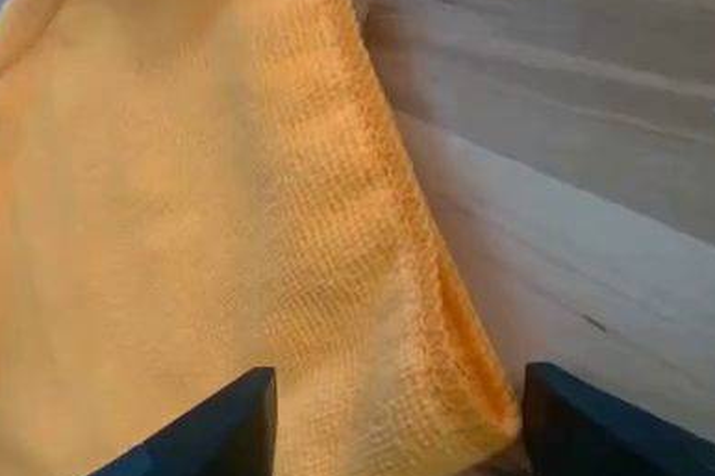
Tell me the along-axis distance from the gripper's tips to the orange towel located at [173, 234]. 5.6 cm
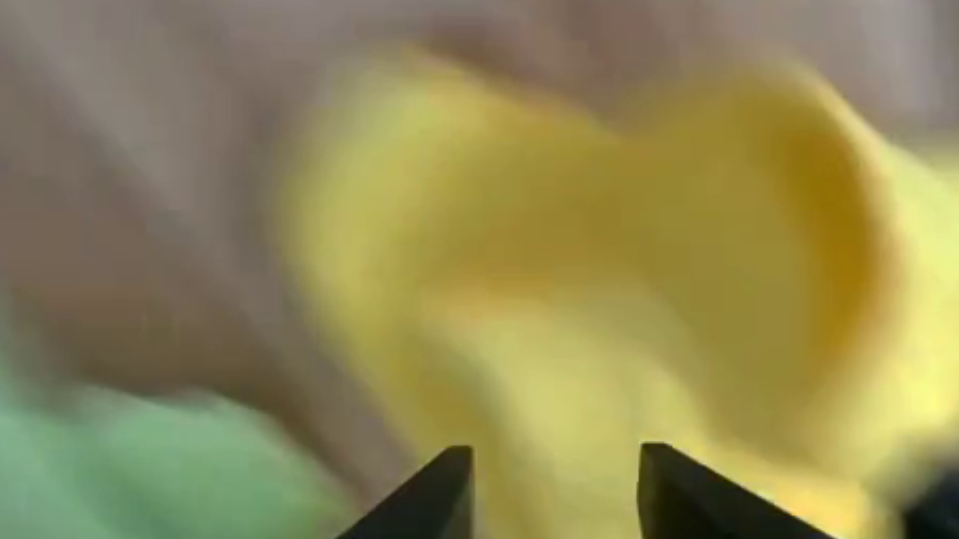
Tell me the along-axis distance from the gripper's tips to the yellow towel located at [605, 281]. 8.3 cm
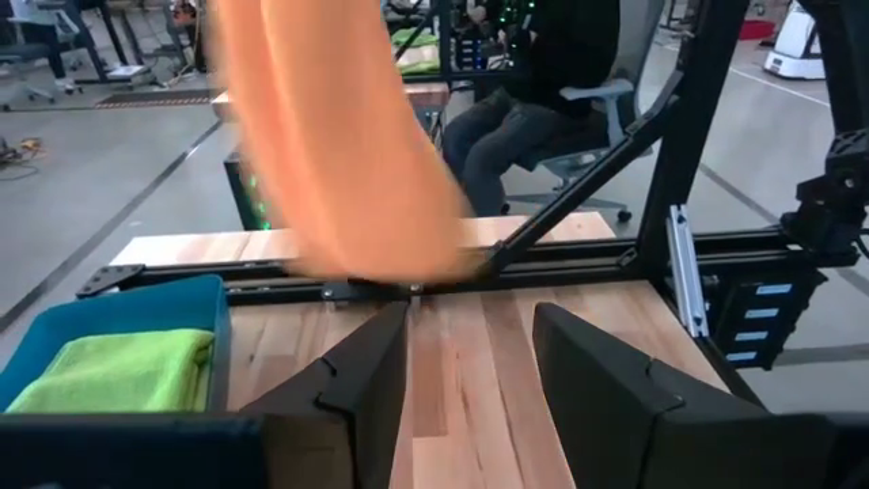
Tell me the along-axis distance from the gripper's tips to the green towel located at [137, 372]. 22.4 cm
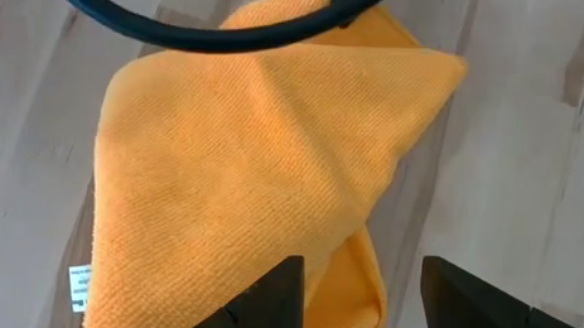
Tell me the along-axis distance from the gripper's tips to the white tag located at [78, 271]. 9.4 cm
